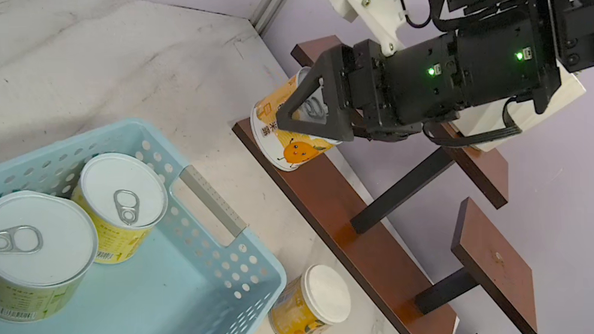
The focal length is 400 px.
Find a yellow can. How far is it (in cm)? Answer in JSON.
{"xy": [121, 193], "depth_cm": 35.7}
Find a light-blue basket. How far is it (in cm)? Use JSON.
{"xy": [157, 323], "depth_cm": 38.0}
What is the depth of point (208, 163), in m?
0.54
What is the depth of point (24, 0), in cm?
48.4
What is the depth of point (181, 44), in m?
0.64
